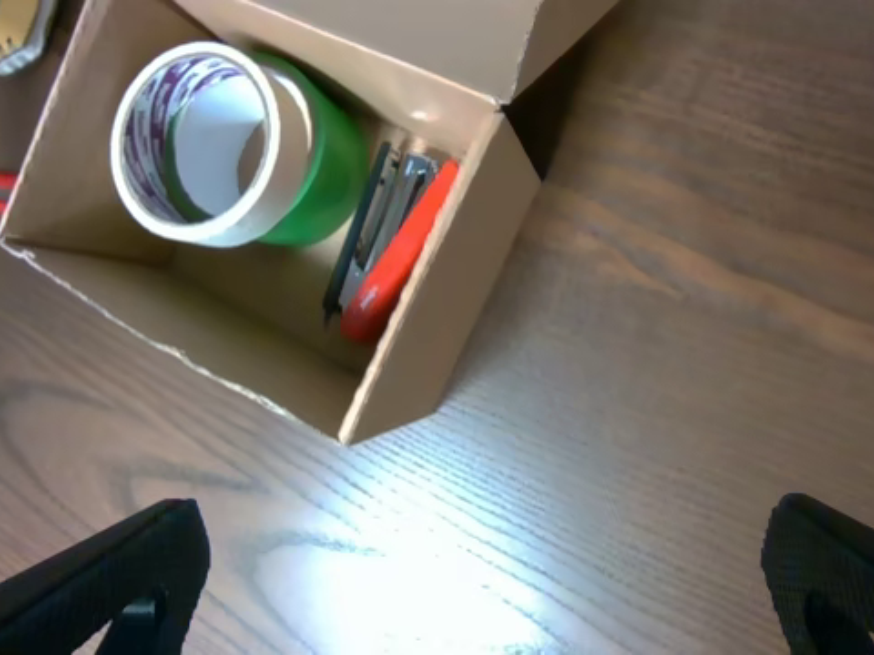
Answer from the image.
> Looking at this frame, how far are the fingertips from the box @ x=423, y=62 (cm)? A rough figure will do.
17 cm
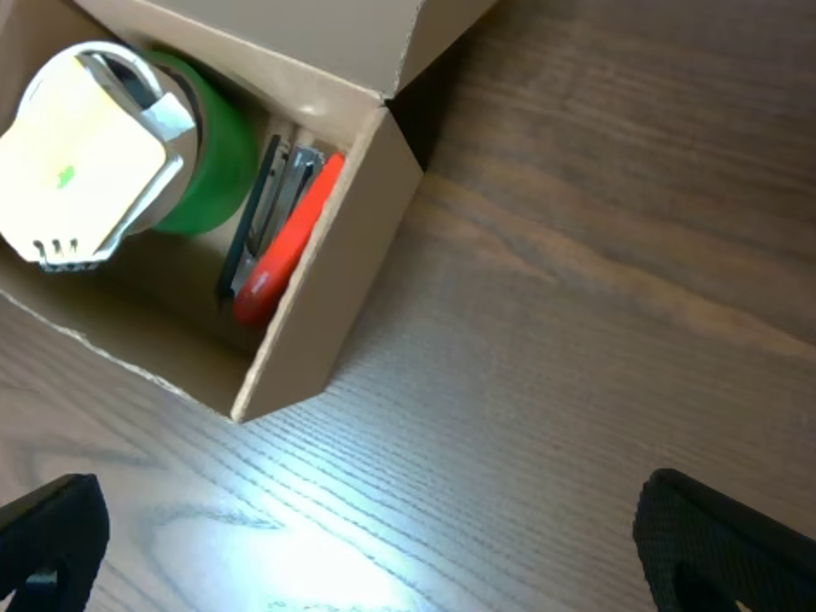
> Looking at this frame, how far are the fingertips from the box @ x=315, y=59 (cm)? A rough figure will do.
17 cm
